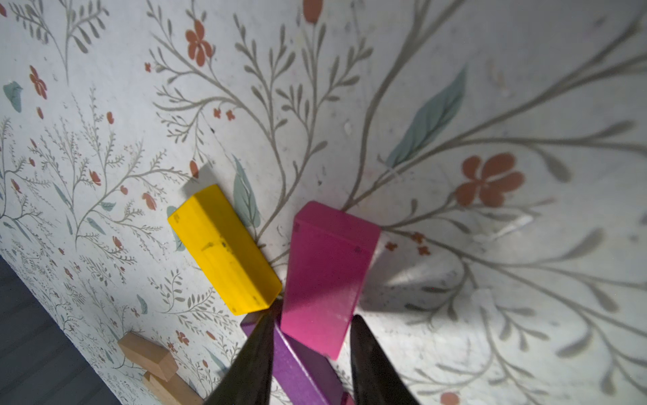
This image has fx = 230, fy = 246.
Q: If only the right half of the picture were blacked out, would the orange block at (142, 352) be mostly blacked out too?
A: no
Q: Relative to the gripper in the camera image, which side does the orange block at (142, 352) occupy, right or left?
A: left
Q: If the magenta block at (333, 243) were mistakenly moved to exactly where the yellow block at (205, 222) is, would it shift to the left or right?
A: left
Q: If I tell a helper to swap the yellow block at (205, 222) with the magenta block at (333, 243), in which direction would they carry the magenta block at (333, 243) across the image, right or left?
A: left
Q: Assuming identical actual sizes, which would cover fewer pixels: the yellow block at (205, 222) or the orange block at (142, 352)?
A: the orange block
